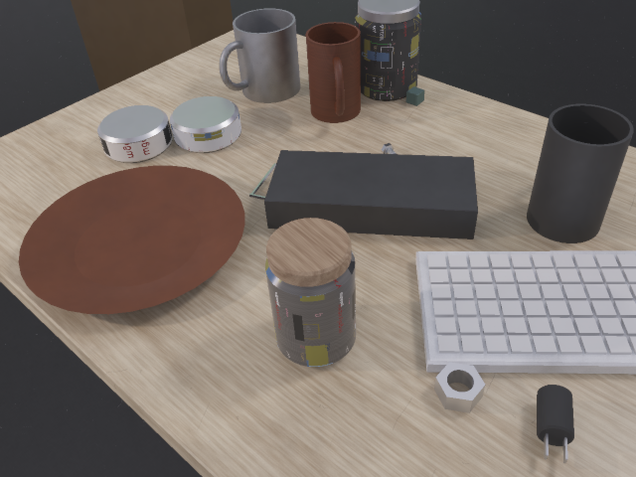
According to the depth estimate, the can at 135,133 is 71.9 cm from the camera.
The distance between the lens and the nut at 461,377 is 47.7 cm.
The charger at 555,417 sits 42.8 cm from the camera.
